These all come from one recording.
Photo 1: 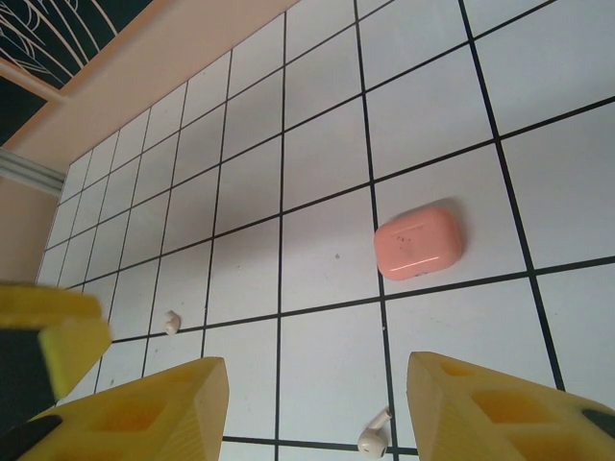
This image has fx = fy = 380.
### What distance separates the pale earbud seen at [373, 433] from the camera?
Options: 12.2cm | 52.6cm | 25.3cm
25.3cm

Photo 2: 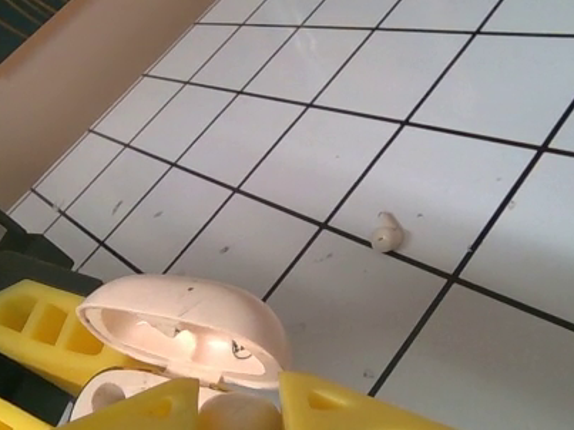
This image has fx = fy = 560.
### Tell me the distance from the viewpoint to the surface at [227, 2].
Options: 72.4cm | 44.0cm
72.4cm

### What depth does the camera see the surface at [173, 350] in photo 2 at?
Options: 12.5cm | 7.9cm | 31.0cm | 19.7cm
12.5cm

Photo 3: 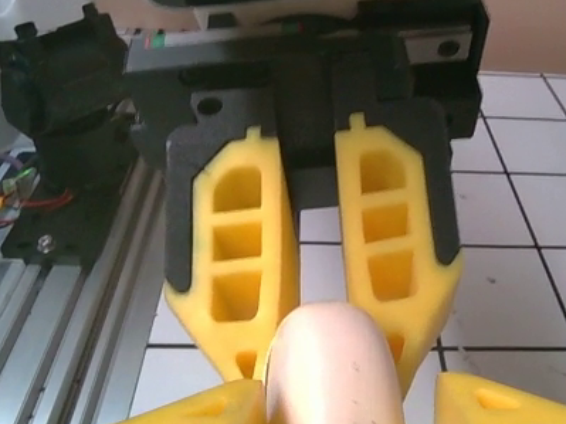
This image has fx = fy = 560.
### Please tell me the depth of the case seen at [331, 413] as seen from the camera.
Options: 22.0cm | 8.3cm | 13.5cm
8.3cm

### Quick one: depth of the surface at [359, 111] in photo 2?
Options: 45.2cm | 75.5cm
45.2cm

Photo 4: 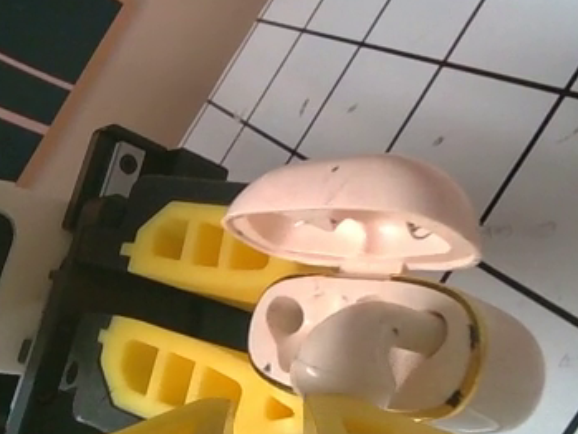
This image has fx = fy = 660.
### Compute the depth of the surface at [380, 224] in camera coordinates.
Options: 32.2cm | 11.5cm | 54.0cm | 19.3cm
11.5cm

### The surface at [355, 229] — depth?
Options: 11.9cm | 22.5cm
11.9cm

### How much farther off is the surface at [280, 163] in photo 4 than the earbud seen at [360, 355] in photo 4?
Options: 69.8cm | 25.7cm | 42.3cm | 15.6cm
42.3cm

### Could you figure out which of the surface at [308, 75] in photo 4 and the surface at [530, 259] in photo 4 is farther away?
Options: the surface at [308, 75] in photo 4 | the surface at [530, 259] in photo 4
the surface at [308, 75] in photo 4

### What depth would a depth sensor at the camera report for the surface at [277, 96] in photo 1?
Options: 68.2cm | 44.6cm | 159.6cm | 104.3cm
44.6cm

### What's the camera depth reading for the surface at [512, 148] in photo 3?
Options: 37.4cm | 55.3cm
55.3cm

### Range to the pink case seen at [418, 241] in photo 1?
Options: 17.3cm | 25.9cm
25.9cm

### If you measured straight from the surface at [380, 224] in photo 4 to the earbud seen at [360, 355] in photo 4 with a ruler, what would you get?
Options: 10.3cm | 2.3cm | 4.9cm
2.3cm

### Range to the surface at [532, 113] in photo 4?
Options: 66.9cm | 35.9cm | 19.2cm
35.9cm

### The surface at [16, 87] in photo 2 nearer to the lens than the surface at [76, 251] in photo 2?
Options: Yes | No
No

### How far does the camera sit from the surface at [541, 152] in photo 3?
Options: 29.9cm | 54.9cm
54.9cm

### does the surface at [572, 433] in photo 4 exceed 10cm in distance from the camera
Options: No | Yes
Yes

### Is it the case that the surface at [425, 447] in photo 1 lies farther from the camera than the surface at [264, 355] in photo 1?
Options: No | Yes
No

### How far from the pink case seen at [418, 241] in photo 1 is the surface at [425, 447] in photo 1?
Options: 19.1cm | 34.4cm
19.1cm

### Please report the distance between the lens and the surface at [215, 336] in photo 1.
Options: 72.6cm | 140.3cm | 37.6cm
37.6cm

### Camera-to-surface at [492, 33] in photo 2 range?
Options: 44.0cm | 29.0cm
44.0cm

